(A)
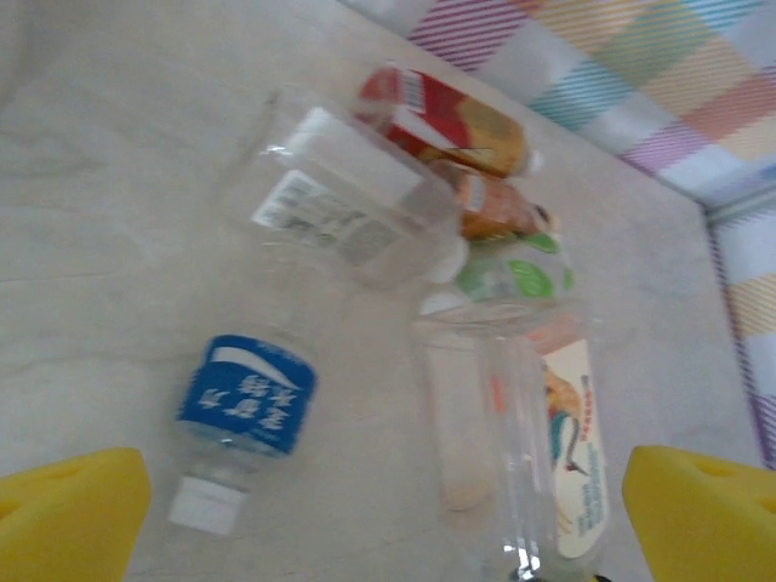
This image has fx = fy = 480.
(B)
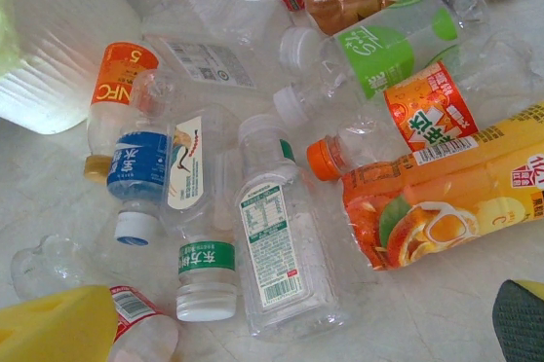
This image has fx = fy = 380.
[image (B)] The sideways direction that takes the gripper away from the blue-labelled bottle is right.
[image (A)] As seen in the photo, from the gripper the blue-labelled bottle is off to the left.
